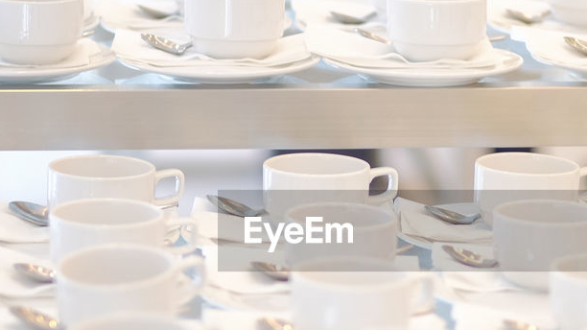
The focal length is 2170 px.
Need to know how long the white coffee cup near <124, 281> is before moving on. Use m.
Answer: 0.09
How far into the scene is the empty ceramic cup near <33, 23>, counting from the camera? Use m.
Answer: 1.79
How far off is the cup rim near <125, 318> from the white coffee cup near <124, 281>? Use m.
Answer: 0.10
